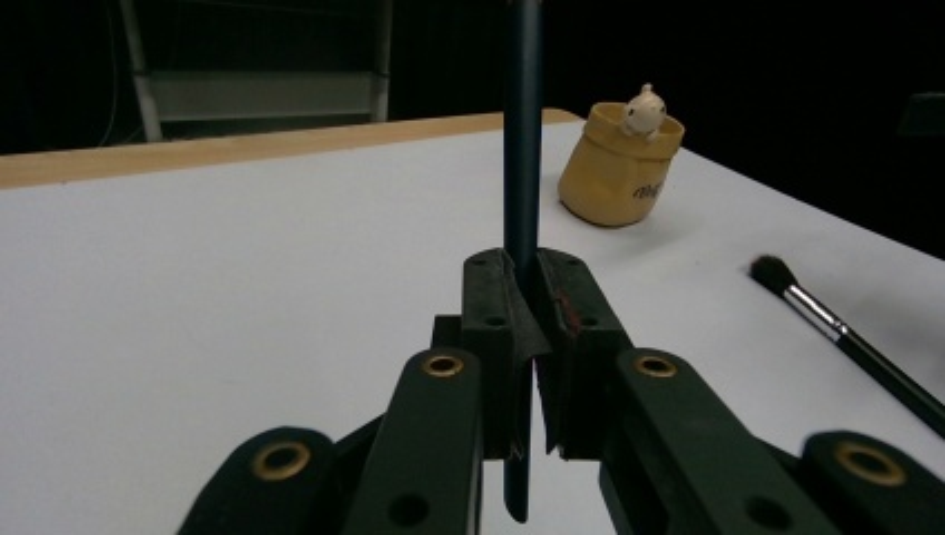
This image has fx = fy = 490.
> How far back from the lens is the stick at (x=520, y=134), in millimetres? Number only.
85
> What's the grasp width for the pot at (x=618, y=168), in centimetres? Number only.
6.9
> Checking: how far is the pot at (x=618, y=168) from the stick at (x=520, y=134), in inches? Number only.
11.4
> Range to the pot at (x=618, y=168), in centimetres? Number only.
35.3
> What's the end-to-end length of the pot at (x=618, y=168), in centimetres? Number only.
10.2
